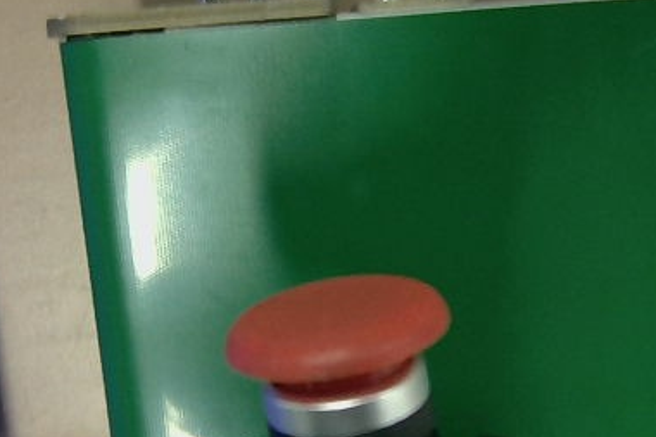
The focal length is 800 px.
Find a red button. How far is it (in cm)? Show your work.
Position in the image: (340, 327)
Edge pixels: (229, 344), (449, 315)
Size in pixels = √((449 - 229)² + (344 - 315)²) = 222 px
True size ≈ 4.4 cm
Depth = focal length × true size / size in pixels = 800 × 4.4 / 222 = 15.9 cm
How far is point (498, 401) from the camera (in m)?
0.241
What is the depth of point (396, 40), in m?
0.223
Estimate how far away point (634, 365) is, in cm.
24.0
